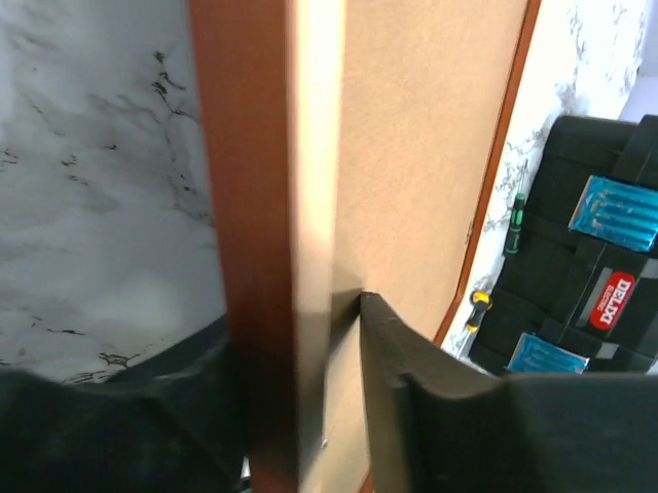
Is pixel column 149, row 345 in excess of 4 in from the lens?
yep

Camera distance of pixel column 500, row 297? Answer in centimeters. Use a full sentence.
In this image, the depth of pixel column 500, row 297 is roughly 59 cm.

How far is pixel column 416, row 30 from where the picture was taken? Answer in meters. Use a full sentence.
The distance from the camera to pixel column 416, row 30 is 0.14 m.

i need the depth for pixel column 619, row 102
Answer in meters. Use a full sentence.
From the lens, pixel column 619, row 102 is about 0.76 m away.

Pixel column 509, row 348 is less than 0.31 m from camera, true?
nope

